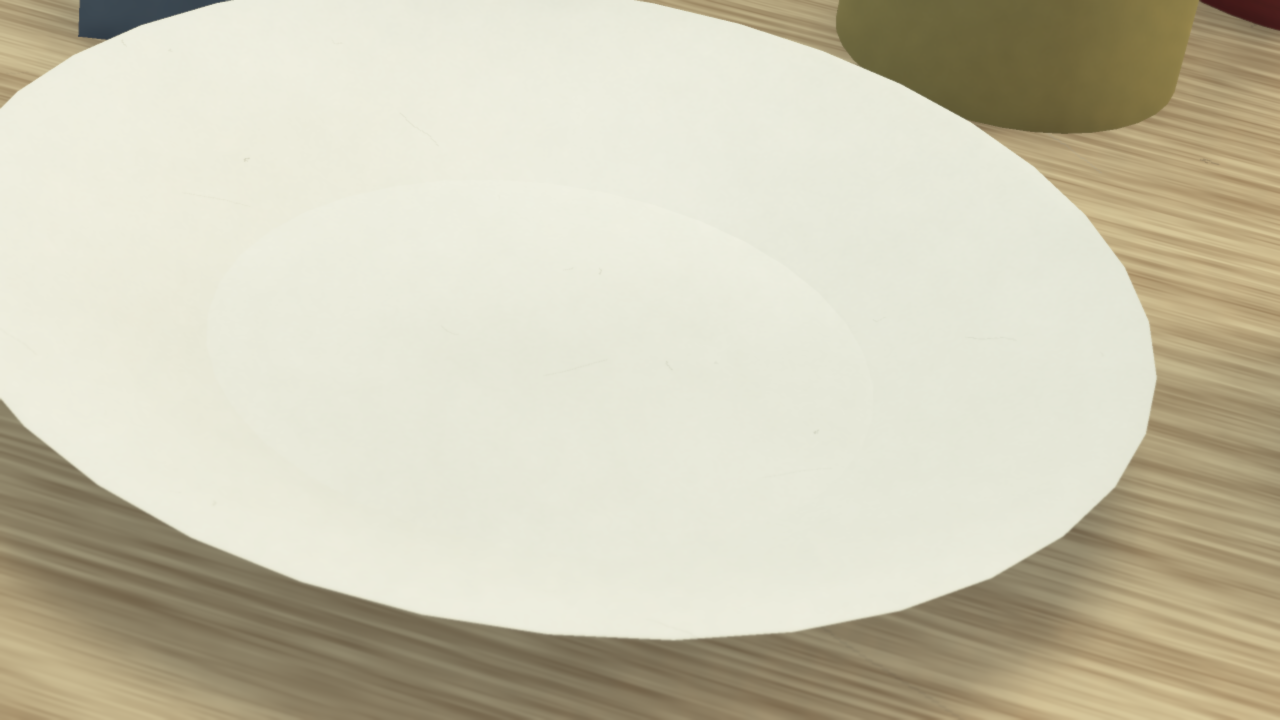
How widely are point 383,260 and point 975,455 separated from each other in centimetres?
9.1

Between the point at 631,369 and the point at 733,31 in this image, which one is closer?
the point at 631,369

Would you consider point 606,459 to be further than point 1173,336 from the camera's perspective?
No

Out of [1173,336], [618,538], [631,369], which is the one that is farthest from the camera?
[1173,336]

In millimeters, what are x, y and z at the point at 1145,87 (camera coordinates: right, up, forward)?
(84, 45, 489)

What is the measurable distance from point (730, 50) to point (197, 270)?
9.8 centimetres

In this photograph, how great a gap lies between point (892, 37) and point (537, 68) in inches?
2.71

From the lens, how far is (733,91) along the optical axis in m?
0.451

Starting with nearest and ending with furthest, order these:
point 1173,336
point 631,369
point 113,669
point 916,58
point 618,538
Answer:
point 113,669
point 618,538
point 631,369
point 1173,336
point 916,58

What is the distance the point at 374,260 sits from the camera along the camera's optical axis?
16.34 inches

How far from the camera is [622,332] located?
0.408 m

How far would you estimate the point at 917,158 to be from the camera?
0.438m

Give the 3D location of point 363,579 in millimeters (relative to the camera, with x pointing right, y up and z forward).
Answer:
(-31, -25, 329)

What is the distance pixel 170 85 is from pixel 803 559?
0.423 feet

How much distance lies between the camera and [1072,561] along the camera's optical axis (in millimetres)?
384

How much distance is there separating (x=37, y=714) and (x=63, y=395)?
43mm

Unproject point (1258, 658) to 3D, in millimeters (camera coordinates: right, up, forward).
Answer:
(78, -38, 372)

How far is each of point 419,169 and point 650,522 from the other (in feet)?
0.289

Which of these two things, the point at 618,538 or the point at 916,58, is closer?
the point at 618,538

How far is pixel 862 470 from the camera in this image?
0.386 metres

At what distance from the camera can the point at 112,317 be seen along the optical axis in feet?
1.254

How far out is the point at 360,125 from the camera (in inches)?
17.20

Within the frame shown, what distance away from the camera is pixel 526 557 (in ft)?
1.172
